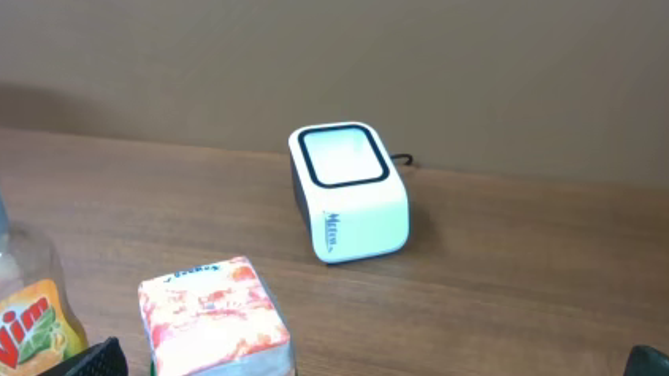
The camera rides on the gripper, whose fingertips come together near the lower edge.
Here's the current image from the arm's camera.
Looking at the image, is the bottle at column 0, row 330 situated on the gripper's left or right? Hmm, left.
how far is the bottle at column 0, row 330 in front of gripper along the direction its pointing Estimated 10.9 cm.
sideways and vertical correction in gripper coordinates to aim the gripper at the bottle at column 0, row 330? Move the gripper 17.0 cm left and 8.7 cm down.
